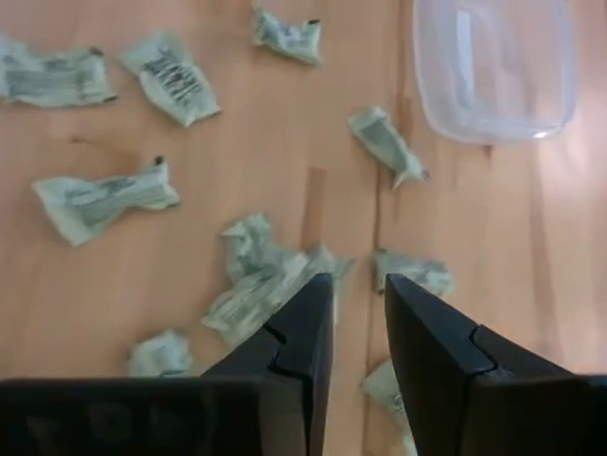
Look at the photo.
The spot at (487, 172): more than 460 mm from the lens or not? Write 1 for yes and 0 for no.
0
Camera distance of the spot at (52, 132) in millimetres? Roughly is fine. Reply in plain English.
About 202 mm.
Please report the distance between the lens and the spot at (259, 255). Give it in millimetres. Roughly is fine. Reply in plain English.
Depth: 208 mm.
